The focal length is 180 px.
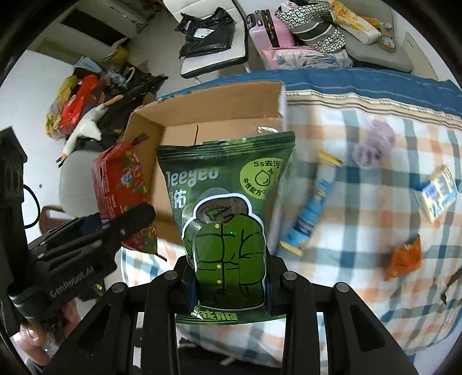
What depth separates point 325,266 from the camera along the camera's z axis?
0.295m

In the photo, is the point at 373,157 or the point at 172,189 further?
the point at 373,157

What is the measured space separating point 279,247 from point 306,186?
0.131m

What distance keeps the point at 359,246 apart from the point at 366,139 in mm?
219

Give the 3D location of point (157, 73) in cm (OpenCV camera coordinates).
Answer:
(-92.3, -158.0, 174.7)

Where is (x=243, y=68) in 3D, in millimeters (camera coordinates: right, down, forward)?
(120, -1078, 1220)

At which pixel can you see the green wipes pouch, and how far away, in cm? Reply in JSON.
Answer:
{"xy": [227, 213], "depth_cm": 7.9}

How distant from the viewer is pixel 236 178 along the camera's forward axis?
0.081m

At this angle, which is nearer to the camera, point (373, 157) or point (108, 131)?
point (373, 157)

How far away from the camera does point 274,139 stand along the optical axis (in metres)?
0.084

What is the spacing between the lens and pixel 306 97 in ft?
1.080

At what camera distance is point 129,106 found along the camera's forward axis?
1587 mm

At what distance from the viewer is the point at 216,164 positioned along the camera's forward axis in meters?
0.083

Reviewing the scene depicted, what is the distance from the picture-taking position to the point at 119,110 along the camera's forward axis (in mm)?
1380

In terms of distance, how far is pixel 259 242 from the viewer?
0.257 ft

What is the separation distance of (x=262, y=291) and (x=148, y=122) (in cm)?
47.8

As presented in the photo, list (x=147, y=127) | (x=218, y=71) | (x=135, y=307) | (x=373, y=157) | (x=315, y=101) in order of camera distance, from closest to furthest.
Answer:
(x=135, y=307)
(x=373, y=157)
(x=315, y=101)
(x=147, y=127)
(x=218, y=71)

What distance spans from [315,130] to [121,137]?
2170 mm
